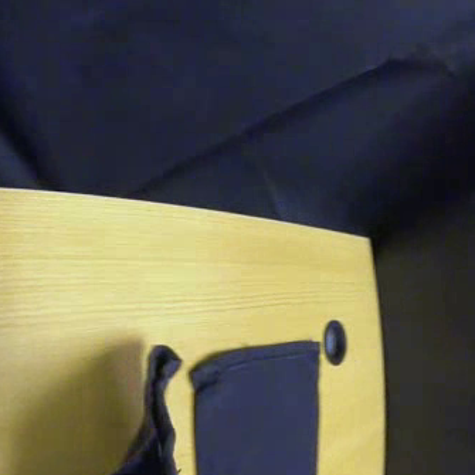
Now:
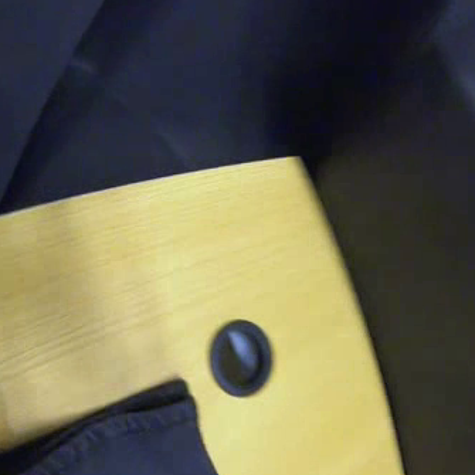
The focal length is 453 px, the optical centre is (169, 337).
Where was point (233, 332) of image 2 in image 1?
[331, 326]
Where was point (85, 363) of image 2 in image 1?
[271, 317]
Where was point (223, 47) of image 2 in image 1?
[349, 153]
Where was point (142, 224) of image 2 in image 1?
[304, 250]
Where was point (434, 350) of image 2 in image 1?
[426, 370]
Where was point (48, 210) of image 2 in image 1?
[269, 224]
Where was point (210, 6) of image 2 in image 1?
[354, 125]
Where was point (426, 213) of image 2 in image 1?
[444, 287]
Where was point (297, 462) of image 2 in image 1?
[338, 423]
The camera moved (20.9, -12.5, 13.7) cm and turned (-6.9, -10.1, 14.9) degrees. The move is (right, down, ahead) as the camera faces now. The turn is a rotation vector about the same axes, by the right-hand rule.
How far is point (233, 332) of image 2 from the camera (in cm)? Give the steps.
In image 1: (331, 326)
Lens distortion: too large to triangulate
Depth ≈ 32.1 cm
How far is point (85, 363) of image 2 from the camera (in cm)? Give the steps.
In image 1: (271, 317)
Lens distortion: small
Corrected for the turn = (271, 317) rotated by (6.9, 10.1, -14.9) degrees = (344, 221)
Parallax in x = 344 - 85 = 259 px
Pixels from centre = 344 - 169 = 175 px
Depth = (focal length · move right - pixels from centre · move ahead) / parallax = (453 · 20.9 - 175 · 13.7) / 259 = (9467.7 - 2397.5) / 259 = 7070.2 / 259 = 27.3 cm
